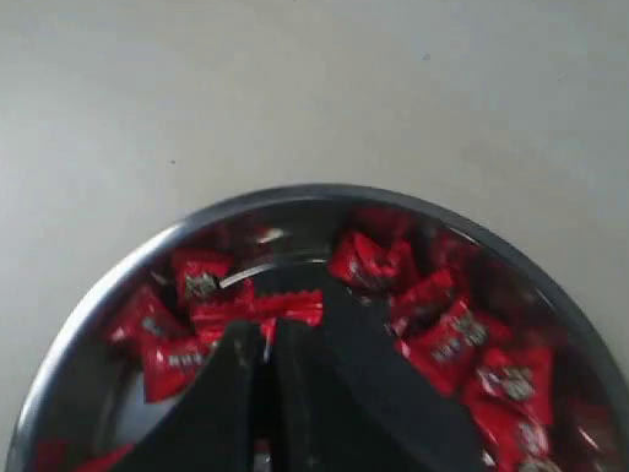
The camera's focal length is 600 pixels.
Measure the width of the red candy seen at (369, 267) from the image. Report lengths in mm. Roughly 21 millimeters.
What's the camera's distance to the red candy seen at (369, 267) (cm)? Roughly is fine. Roughly 26 centimeters.
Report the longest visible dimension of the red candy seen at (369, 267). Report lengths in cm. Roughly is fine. Roughly 4 centimeters.
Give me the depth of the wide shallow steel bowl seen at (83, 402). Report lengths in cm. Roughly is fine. Roughly 25 centimeters.
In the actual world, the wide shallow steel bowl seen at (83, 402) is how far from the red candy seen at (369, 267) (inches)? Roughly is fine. Roughly 5 inches.
